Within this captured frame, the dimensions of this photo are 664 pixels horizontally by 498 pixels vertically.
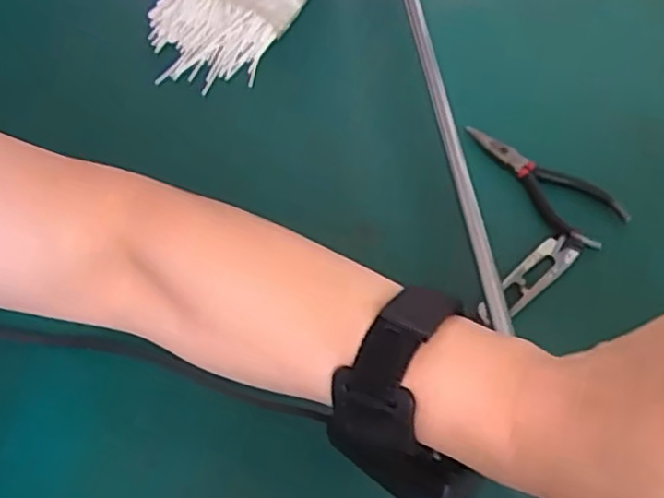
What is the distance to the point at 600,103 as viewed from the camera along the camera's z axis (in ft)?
2.105

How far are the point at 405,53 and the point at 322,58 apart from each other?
69mm

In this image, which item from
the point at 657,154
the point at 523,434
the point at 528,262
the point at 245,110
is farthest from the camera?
the point at 657,154

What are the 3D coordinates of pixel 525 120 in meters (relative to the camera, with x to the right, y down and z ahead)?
(0.195, -0.130, 0.674)

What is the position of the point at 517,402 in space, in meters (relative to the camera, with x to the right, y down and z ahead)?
(0.064, 0.053, 0.229)

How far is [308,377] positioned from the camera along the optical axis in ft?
0.900

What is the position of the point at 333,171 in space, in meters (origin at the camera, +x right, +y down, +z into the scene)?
(0.001, -0.058, 0.505)

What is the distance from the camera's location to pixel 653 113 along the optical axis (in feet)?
2.039

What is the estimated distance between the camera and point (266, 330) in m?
0.269

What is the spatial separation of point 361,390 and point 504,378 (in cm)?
5.5

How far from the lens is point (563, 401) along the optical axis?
0.726 feet

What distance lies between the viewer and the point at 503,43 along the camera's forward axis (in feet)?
2.143

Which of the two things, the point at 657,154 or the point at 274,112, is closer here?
the point at 274,112

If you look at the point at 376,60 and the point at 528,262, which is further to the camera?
the point at 376,60

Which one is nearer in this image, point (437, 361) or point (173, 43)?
point (437, 361)

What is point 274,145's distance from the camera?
1.672ft

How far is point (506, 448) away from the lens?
23.1 cm

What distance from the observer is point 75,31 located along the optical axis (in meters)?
0.564

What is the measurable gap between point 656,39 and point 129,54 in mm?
462

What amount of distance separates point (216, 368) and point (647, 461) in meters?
0.186

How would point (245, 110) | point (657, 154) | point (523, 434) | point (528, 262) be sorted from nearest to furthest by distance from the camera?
point (523, 434) → point (528, 262) → point (245, 110) → point (657, 154)

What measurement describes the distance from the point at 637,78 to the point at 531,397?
0.494 m

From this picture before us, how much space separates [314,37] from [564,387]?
40.4 centimetres
